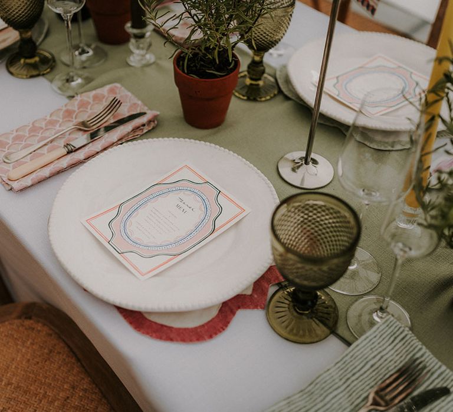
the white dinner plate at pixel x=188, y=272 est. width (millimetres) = 248
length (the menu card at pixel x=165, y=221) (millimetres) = 160
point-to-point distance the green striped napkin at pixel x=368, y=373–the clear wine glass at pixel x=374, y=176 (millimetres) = 214
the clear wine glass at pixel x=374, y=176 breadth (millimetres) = 80
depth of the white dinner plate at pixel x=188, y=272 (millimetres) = 871
